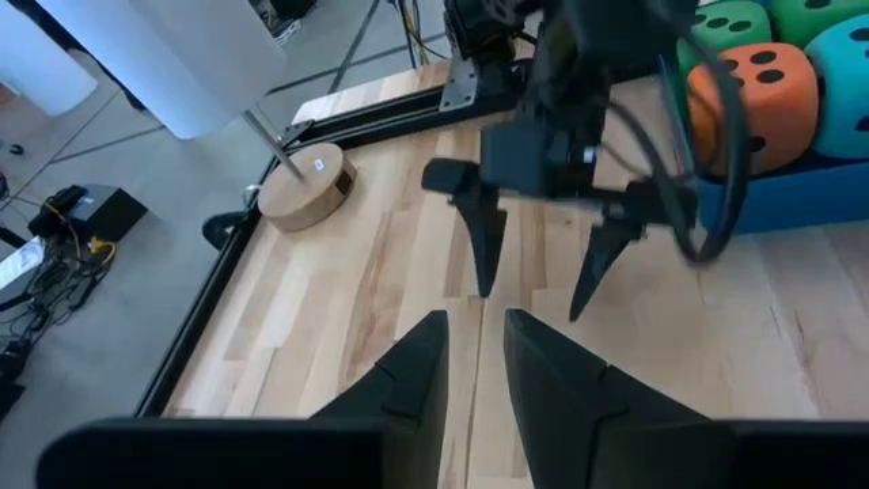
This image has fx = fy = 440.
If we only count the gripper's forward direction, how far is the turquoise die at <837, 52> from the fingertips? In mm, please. It's 255 mm.
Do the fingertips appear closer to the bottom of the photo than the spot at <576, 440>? No.
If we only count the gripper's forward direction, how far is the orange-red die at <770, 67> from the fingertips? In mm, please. It's 270 mm.
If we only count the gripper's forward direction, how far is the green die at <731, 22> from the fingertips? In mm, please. It's 339 mm.
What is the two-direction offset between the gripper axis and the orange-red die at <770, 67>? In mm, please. It's 247 mm right and 73 mm up in the gripper's frame.
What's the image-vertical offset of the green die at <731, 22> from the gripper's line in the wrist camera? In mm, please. 113 mm up in the wrist view.
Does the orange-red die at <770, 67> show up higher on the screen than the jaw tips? Yes.
